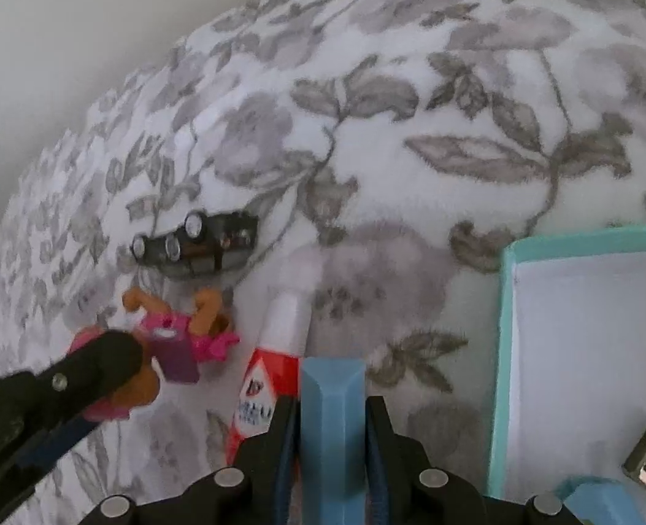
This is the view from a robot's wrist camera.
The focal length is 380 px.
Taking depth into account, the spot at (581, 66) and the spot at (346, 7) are 6 inches apart.
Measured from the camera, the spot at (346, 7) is 9 inches away.
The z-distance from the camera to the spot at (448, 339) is 5 inches.
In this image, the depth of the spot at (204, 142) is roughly 9 inches.
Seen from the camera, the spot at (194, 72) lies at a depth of 11 inches.
